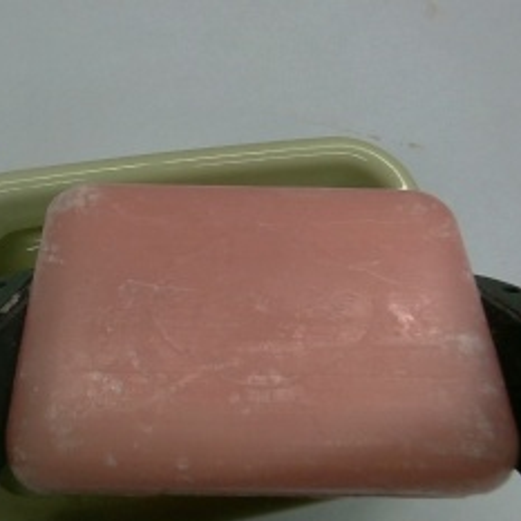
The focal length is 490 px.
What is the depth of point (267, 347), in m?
0.071
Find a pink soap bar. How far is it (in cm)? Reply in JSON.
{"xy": [258, 358], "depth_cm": 7.0}
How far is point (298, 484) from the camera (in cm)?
6.5
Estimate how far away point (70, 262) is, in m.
0.077
